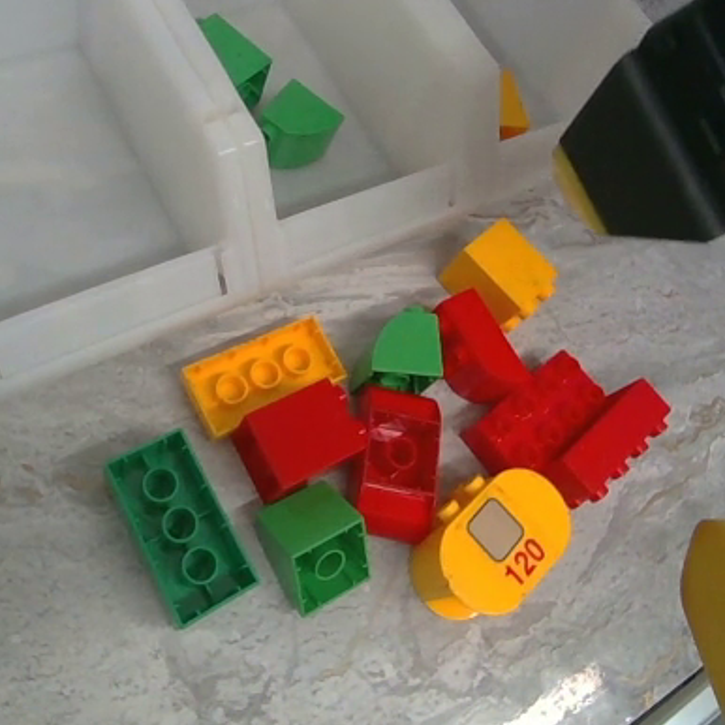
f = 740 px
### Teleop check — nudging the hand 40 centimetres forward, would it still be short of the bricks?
no

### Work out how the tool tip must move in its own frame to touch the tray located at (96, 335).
left: 7.9 centimetres, down: 6.0 centimetres, forward: 16.9 centimetres

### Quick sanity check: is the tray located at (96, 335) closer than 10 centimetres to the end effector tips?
no

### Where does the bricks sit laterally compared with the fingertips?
right: 3.9 centimetres

